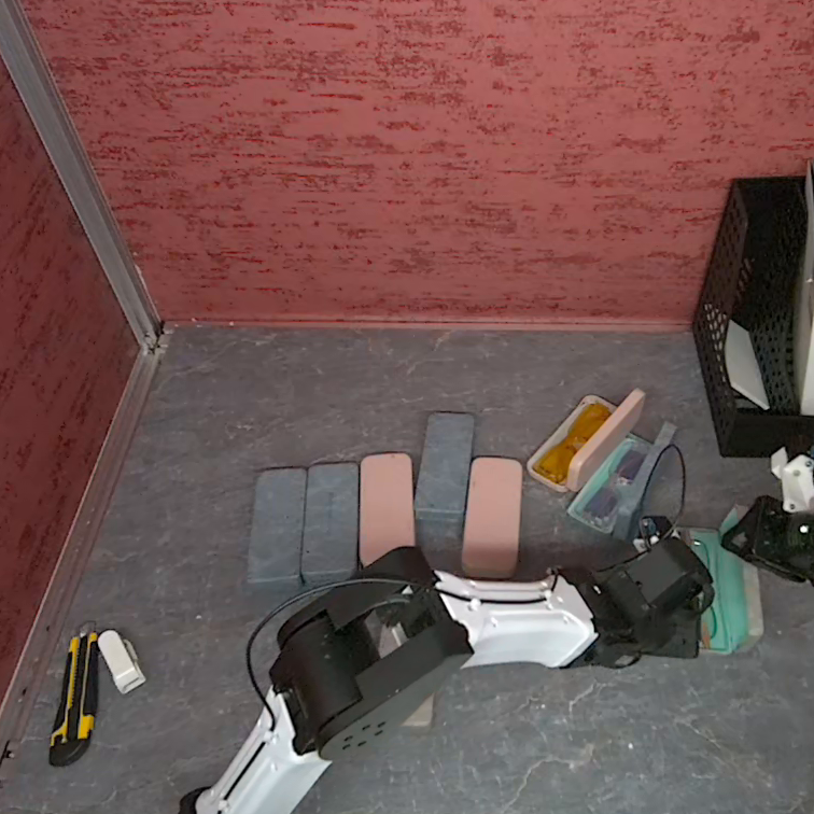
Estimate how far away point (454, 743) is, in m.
0.84
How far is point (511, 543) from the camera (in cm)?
96.1
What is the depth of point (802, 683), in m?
0.89
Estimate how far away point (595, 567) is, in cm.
75.0
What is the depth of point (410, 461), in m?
1.04
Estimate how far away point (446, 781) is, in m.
0.82
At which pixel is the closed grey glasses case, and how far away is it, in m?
(280, 495), 0.999 m
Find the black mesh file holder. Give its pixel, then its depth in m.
(745, 328), 1.219 m
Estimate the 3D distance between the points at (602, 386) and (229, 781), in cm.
74.5
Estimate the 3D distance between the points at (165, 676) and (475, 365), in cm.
59.0
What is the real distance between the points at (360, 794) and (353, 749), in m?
0.33
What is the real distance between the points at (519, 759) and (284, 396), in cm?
59.8
